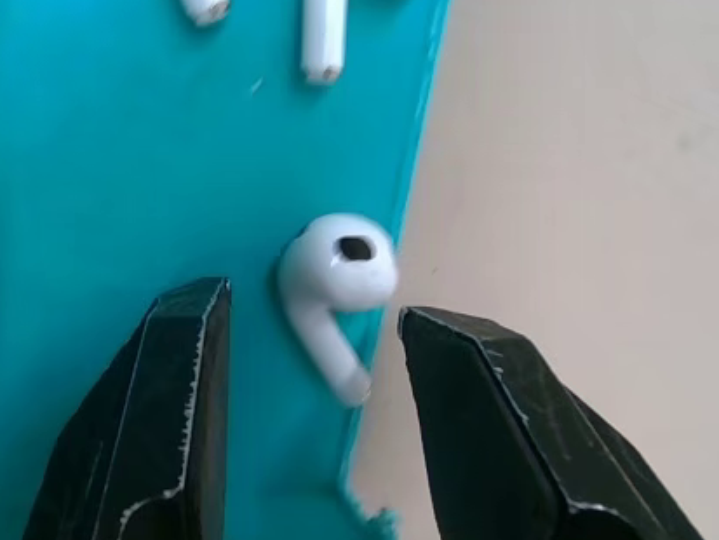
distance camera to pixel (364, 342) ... 12.2 centimeters
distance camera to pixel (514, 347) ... 8.1 centimeters
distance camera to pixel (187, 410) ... 6.4 centimeters
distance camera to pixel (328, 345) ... 11.5 centimeters
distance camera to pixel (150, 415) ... 6.4 centimeters
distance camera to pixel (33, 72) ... 9.5 centimeters
